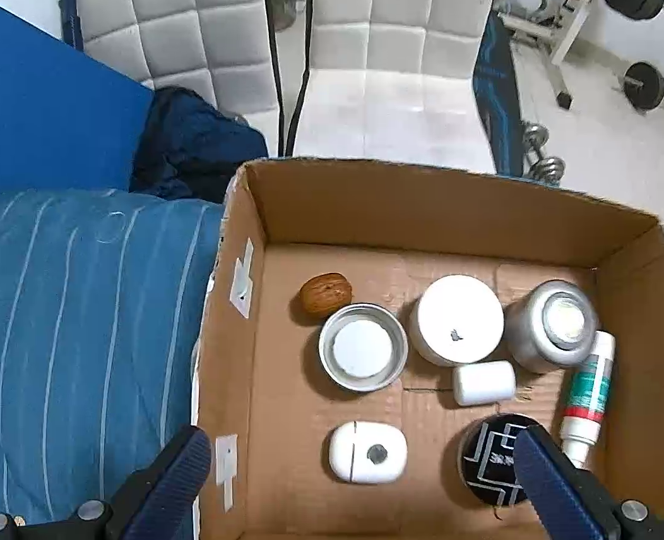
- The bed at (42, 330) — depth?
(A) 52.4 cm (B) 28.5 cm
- (B)
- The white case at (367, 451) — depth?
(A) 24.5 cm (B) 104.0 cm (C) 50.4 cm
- (A)
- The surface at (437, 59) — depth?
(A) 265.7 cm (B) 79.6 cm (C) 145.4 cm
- (B)
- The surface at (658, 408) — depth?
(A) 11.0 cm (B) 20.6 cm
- (B)
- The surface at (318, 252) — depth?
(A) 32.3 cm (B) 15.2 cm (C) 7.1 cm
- (A)
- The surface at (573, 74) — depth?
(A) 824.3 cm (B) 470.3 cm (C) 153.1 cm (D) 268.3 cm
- (C)
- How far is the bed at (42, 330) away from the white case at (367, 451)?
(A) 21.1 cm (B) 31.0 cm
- (B)
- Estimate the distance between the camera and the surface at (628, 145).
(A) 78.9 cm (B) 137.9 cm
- (B)
